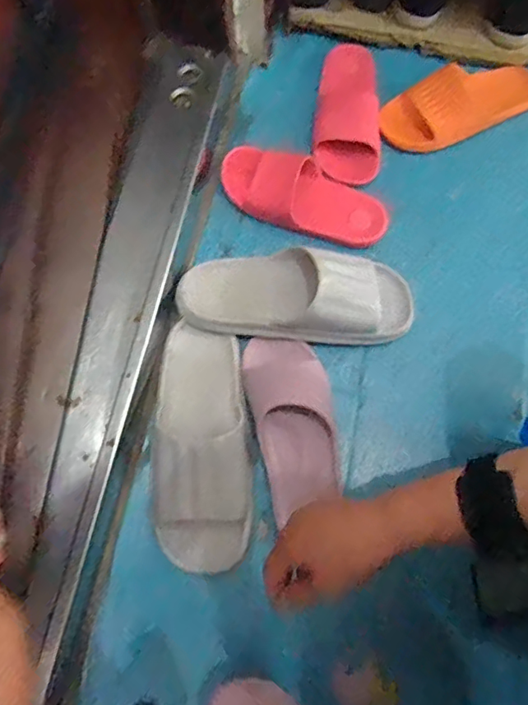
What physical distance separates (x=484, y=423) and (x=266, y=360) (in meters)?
0.276

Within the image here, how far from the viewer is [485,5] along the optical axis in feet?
2.320

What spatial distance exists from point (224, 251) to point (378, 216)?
216mm

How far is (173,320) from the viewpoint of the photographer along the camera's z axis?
2.204 feet

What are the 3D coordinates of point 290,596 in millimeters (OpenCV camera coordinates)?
(22, 176, 408)

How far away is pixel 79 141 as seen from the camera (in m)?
0.647

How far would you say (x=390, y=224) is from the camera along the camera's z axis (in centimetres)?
69.5

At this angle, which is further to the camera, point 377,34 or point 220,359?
point 377,34

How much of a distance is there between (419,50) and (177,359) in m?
0.614

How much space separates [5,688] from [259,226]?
546 mm

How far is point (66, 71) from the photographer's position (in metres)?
0.624

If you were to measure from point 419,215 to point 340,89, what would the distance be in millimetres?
202

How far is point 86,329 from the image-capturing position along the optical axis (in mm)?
615

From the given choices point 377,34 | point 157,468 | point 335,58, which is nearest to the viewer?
point 157,468

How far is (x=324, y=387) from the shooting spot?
25.16 inches

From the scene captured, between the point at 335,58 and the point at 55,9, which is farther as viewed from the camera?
the point at 335,58

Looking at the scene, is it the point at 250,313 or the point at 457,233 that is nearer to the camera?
the point at 250,313

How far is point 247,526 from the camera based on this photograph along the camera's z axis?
0.598 m

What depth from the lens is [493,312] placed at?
26.74 inches

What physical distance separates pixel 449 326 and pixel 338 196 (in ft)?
0.749

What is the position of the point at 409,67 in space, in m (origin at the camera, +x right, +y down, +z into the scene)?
(0.236, -0.462, 0.788)

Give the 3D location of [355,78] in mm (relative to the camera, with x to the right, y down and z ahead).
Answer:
(126, -375, 672)

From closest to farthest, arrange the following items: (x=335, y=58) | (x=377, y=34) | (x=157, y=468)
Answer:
1. (x=157, y=468)
2. (x=335, y=58)
3. (x=377, y=34)
